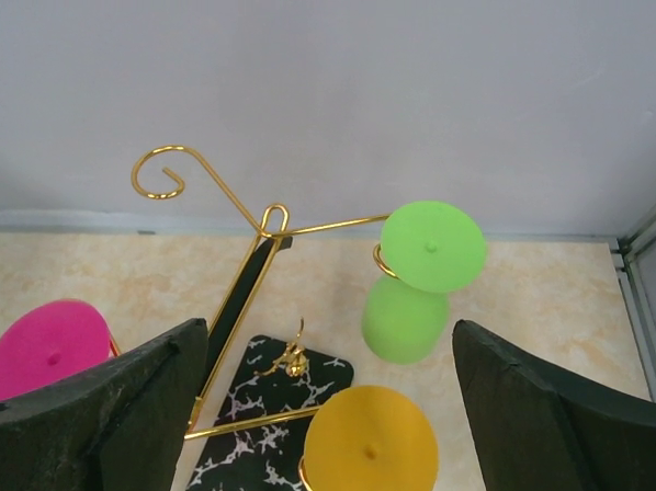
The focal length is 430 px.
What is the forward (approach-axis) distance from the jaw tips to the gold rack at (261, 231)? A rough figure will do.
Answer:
roughly 14 cm
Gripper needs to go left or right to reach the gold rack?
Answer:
left
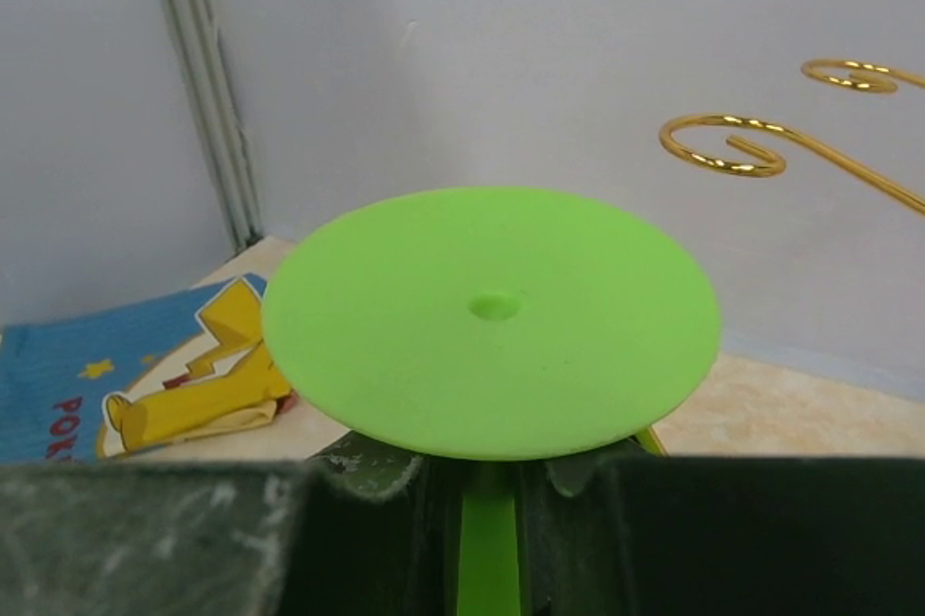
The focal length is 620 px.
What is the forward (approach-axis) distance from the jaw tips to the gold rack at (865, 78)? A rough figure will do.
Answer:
roughly 31 cm
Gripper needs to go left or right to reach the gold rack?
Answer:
right
